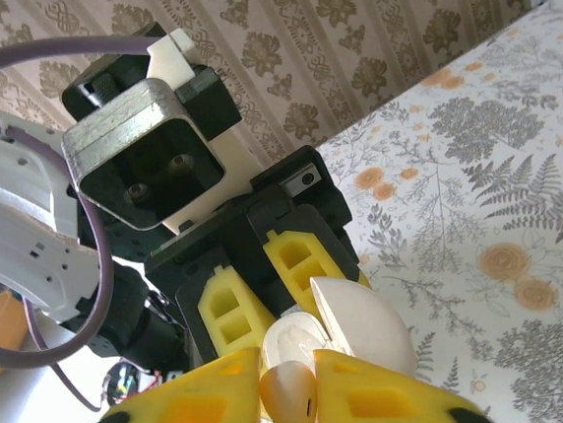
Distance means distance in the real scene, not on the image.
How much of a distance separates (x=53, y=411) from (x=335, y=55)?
2.292 ft

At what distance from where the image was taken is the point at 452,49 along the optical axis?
68.6cm

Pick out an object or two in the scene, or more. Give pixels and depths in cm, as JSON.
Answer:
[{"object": "earbud", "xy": [288, 399], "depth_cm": 8.5}, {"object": "case", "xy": [296, 338], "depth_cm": 11.8}]

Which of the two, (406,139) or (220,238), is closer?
(220,238)

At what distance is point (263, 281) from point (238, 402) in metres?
0.114

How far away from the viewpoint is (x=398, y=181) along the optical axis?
49.0 centimetres

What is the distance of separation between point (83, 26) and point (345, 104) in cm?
43.5

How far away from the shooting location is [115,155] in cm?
11.7

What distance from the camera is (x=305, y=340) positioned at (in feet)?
0.382

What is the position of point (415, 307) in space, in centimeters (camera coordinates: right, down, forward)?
(12.8, 9.1, 36.3)

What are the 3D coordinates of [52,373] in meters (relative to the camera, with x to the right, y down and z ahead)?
(-0.368, 0.259, 0.606)

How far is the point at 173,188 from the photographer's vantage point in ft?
0.457

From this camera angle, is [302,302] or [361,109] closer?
[302,302]

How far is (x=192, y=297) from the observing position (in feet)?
0.486

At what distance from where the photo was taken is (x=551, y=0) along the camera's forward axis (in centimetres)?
58.3

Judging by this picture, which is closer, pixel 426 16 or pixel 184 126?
pixel 184 126

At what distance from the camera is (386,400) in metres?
0.071

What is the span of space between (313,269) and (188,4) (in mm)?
559
